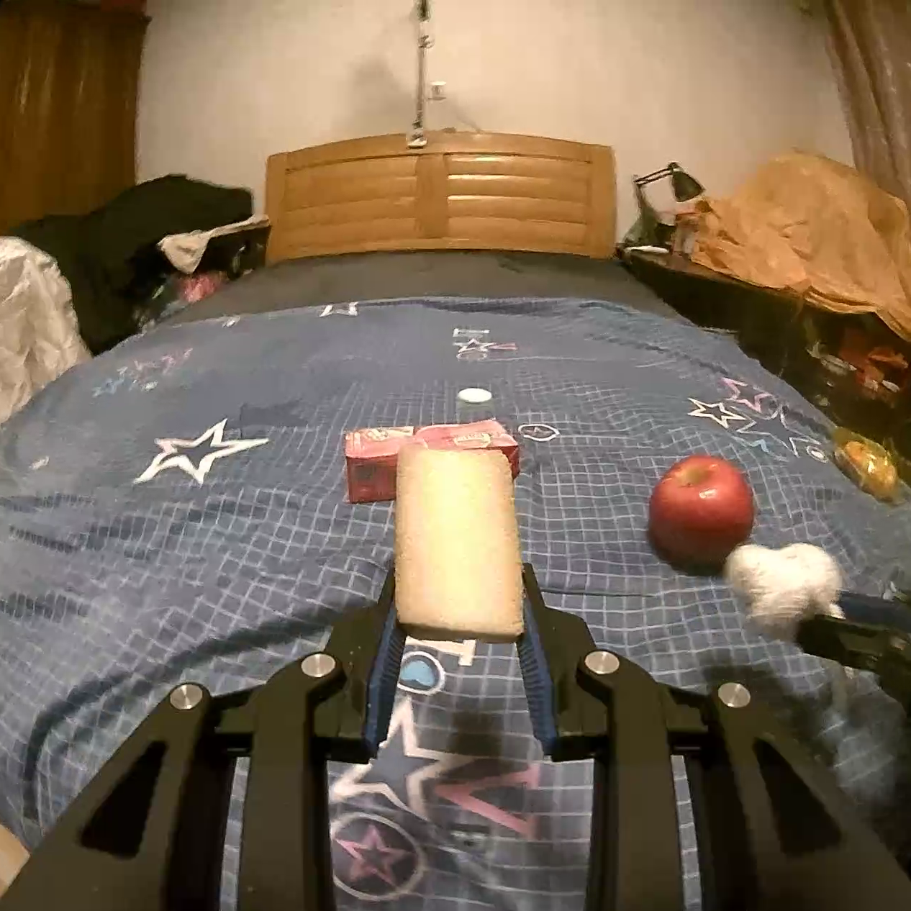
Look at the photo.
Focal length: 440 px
From the image, the width of the pale yellow sponge is estimated at 3 centimetres.
Comparing the red apple with the red carton, the object at greater depth is the red carton.
Between the pale yellow sponge and the wooden headboard, the nearer to the camera turns out to be the pale yellow sponge.
The distance from the camera to the small white cap is 50 centimetres.
